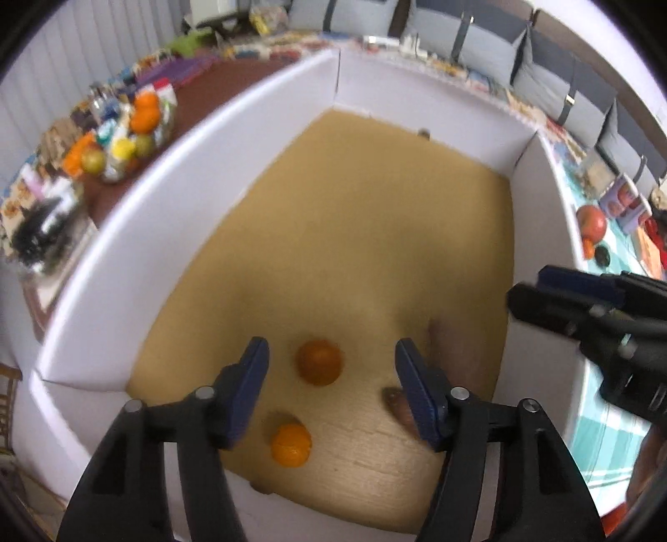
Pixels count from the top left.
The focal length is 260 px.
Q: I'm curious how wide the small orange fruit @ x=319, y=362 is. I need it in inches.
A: Approximately 1.4 in.
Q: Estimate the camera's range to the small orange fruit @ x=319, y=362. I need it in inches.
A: Close to 6.5 in.
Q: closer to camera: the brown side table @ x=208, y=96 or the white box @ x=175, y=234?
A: Looks like the white box.
